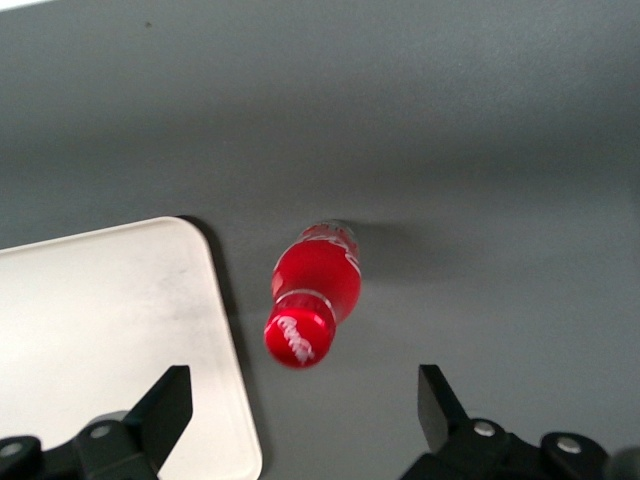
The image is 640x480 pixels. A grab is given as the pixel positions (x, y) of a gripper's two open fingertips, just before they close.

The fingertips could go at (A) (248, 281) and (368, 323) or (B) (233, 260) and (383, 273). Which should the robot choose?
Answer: A

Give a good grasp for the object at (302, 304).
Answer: [[252, 298], [358, 326]]

